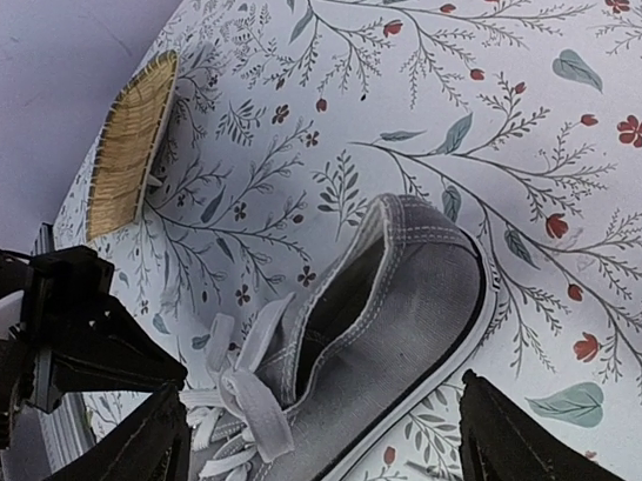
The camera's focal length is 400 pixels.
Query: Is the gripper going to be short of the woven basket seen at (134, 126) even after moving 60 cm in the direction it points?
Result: No.
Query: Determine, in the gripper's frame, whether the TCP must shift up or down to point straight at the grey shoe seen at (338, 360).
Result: Down.
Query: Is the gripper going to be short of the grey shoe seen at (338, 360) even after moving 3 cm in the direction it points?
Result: Yes.
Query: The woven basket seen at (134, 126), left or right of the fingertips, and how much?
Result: Left: 22.5 cm.
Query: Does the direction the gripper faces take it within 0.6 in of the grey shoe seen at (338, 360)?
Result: No.
